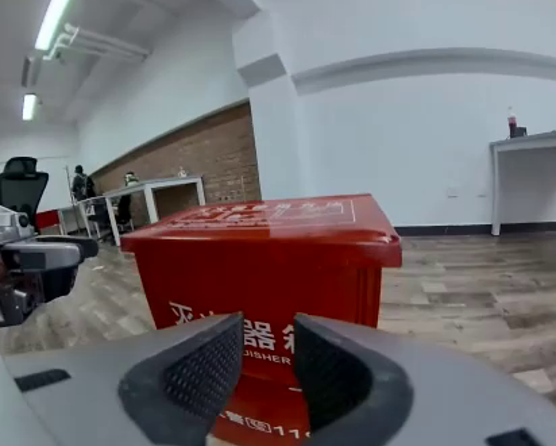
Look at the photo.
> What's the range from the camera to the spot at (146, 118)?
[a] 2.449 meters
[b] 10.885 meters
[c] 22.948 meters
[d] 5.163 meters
a
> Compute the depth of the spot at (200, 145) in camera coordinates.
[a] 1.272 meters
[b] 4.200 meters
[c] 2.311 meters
c
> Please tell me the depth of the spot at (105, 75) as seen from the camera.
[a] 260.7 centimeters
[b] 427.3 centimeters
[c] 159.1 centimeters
a
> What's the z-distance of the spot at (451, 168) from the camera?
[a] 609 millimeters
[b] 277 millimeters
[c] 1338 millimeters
c
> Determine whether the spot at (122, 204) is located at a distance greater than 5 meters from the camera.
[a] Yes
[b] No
b
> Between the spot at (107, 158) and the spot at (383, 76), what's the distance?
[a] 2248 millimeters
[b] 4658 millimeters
b
